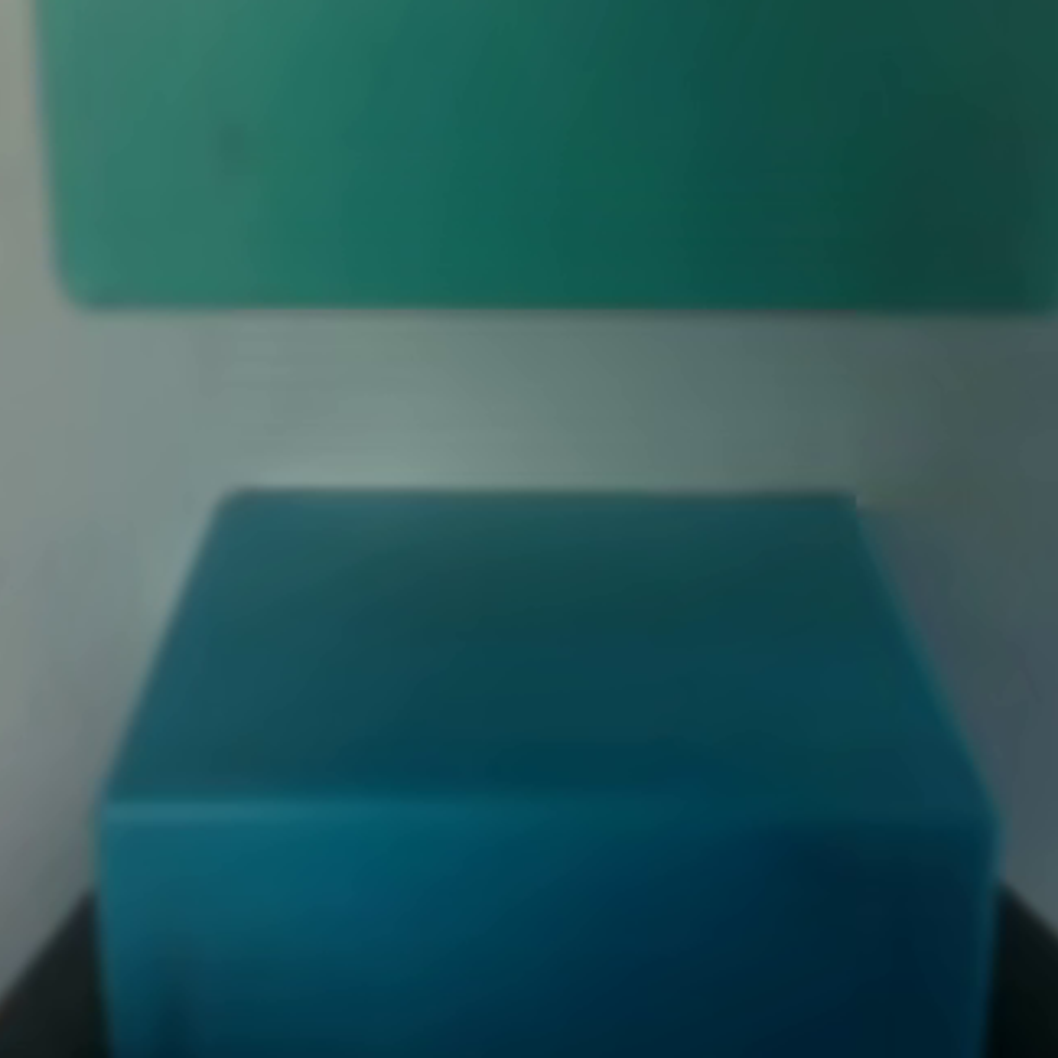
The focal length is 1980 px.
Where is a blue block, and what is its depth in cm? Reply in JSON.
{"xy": [551, 831], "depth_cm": 9.6}
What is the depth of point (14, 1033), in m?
0.10
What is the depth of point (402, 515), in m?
0.12
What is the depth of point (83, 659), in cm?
12.0
